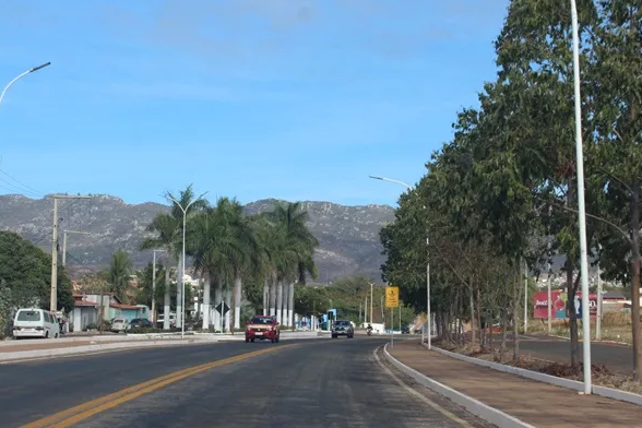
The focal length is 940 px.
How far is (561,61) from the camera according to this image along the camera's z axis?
2231cm

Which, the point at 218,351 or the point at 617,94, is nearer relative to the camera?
the point at 617,94

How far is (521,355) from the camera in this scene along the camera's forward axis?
126ft

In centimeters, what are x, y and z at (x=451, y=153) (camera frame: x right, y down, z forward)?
(427, -198, 3085)

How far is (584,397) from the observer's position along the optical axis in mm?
18418

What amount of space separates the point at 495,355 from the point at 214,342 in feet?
106

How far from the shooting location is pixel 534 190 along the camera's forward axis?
2506 cm

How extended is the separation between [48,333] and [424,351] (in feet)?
78.3

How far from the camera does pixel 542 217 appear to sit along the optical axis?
25.6m

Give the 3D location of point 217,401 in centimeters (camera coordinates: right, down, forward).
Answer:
(-189, 344, 1739)

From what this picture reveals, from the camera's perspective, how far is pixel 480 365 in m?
32.3

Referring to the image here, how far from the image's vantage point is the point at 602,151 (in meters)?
20.4

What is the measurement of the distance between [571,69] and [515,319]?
463 inches

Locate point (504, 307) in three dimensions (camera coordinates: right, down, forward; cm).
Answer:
(687, 349, 3525)

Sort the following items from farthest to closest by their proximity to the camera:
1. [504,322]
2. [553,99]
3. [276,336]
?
1. [276,336]
2. [504,322]
3. [553,99]

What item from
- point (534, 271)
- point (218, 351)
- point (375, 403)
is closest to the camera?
point (375, 403)

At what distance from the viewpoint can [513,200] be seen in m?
22.8

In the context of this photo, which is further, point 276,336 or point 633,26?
point 276,336

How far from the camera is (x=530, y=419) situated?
1424 cm

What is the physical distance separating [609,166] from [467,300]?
32.6 m

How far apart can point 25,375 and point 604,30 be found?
1657cm

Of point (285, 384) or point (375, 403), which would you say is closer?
point (375, 403)

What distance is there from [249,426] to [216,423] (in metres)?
0.59
